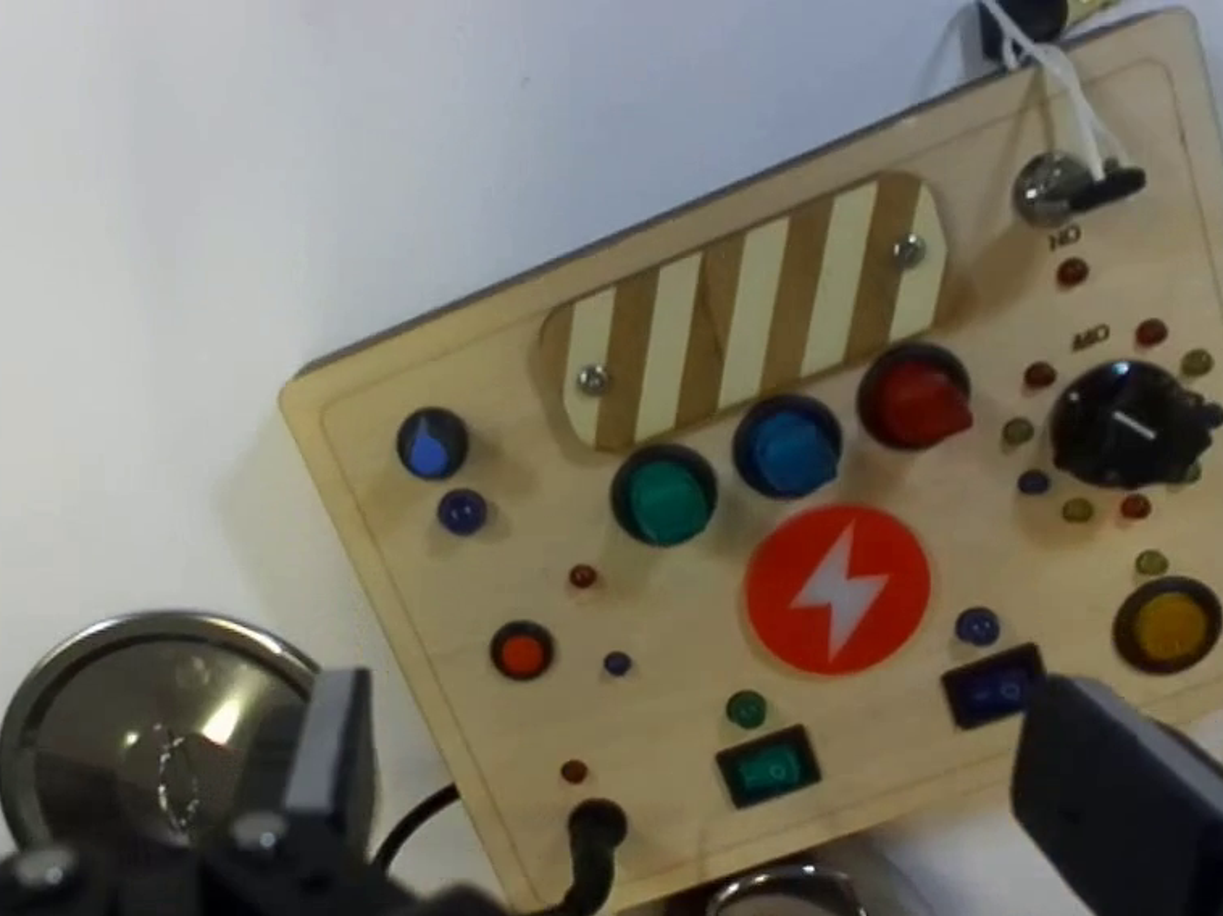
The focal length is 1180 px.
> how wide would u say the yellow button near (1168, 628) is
2 centimeters
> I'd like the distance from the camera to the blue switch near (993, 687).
25 centimeters
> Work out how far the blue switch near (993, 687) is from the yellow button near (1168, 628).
4 centimeters
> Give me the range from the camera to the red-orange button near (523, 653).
26 centimeters
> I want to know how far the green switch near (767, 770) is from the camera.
26 centimeters
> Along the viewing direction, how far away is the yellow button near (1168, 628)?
25 centimeters
